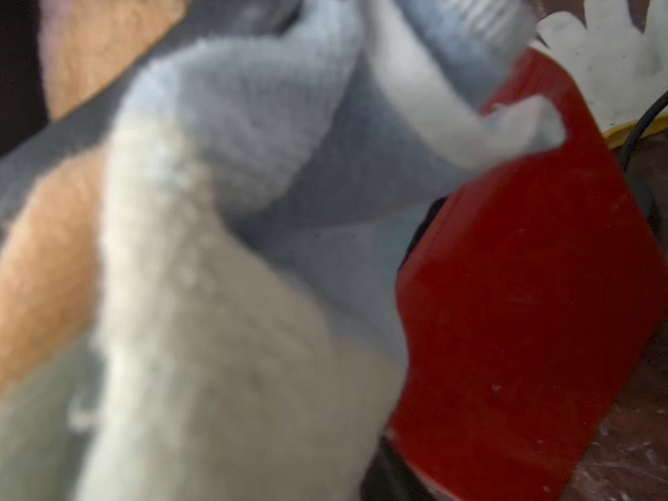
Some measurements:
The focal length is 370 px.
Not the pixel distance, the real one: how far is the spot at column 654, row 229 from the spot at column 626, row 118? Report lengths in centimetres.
roughly 9.7 cm
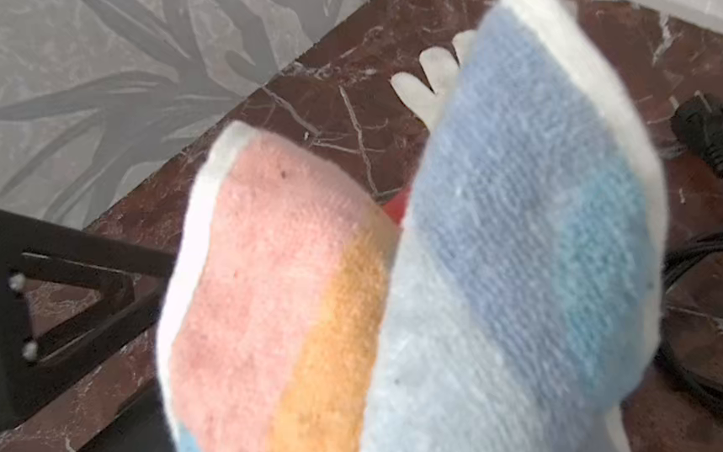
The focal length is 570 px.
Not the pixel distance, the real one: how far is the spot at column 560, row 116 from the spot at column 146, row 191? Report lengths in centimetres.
roughly 54.2 cm
